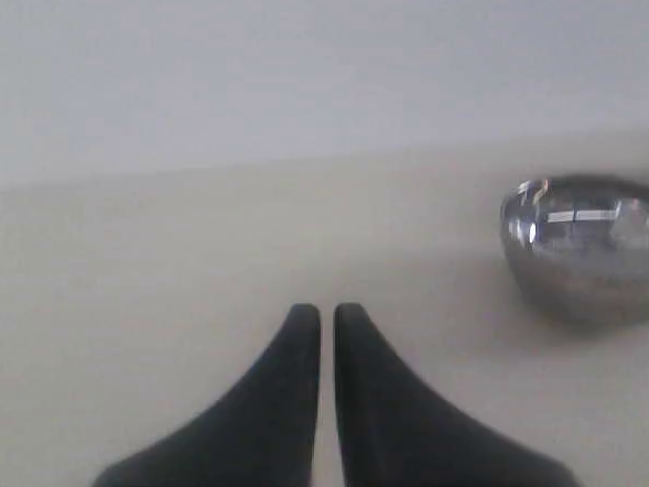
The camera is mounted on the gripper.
Where in the image do you see the smooth steel bowl, and how far from the camera (in cm)? If something is missing from the image, reply "can't see it".
Answer:
(594, 249), 44.8 cm
Please determine how far apart the point at (55, 457) and the point at (628, 93) are.
Answer:
68.8 cm
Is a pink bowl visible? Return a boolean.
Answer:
false
